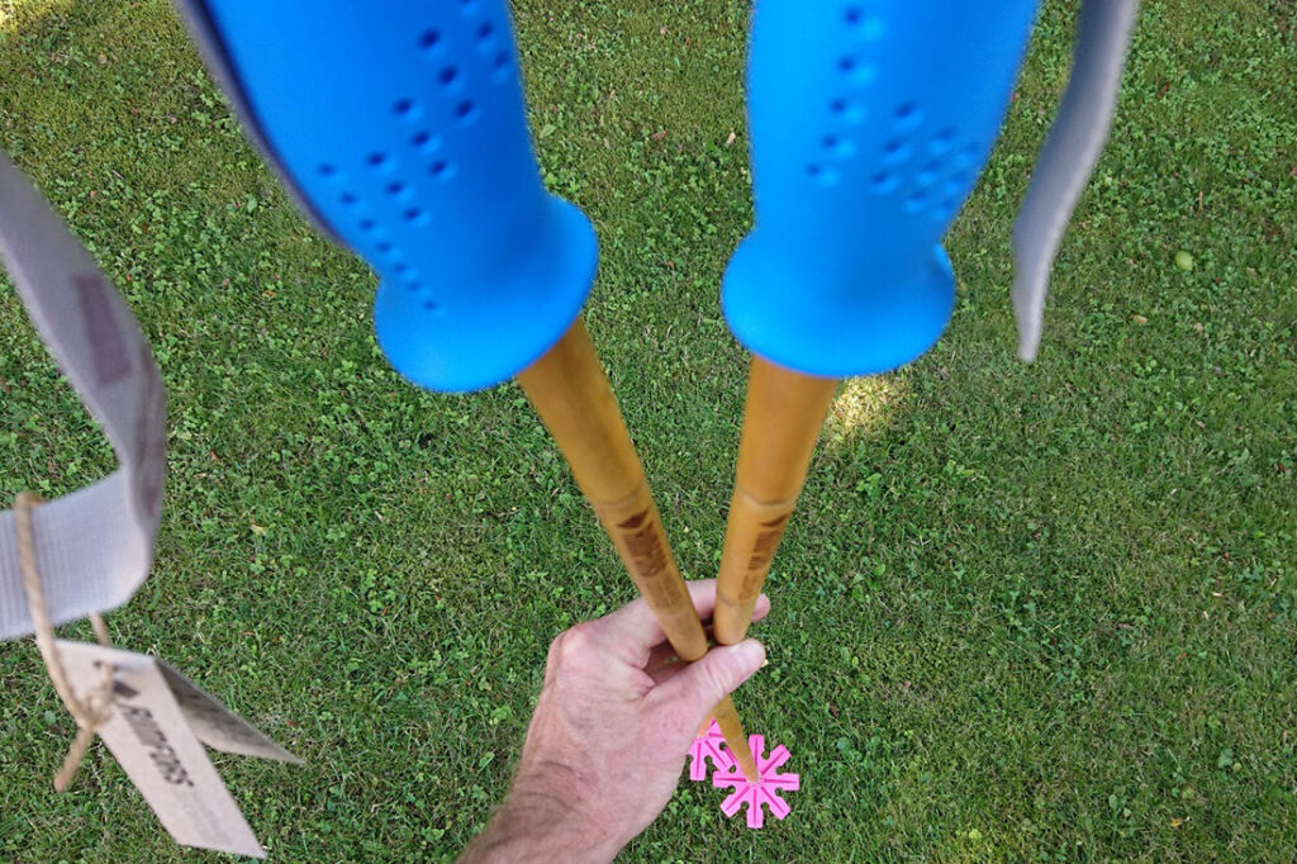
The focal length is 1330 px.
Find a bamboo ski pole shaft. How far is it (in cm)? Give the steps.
Pixel: (618, 497)
Endpoints: (552, 349), (751, 777)
Apparent span = sqrt((751 - 552)^2 + (777 - 349)^2) = 472 px
Real span: about 36.0 cm
Depth = focal length * real span / apparent span = 1330 * 36.0 / 472 = 101.4 cm
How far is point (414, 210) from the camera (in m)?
0.76
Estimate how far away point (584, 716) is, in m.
1.51
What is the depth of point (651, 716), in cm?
148.7
